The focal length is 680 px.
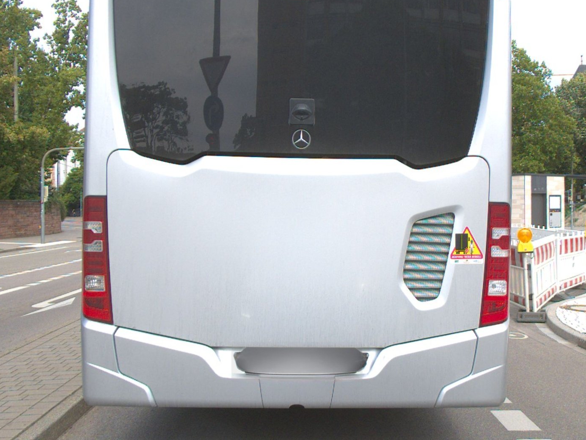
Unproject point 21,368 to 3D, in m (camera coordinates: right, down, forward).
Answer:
(-2.45, 1.28, 6.41)

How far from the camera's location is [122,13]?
152 inches

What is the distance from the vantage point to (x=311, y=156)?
3.86m

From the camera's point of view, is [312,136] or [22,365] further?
[22,365]

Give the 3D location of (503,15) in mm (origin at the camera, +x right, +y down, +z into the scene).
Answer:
(1201, -1115, 3812)

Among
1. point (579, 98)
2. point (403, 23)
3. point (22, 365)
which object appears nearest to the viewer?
point (403, 23)

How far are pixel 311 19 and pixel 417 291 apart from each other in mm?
1567

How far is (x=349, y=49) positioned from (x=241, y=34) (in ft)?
1.97

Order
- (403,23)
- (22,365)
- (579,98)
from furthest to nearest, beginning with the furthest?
(579,98), (22,365), (403,23)

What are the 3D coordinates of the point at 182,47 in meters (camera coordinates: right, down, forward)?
(-0.60, -0.90, 3.79)

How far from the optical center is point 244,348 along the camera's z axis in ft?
12.5

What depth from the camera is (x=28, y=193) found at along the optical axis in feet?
173

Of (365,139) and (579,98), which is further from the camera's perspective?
(579,98)

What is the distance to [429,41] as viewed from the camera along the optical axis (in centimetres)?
375

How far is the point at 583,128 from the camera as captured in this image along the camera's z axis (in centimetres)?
7281

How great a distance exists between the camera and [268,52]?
3.83 m

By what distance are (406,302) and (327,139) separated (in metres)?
0.97

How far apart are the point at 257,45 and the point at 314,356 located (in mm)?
1666

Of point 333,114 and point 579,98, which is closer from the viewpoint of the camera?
point 333,114

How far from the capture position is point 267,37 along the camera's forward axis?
3.81 m

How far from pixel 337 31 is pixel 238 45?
56cm

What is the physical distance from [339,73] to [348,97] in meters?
0.15

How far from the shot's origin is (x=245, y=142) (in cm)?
382
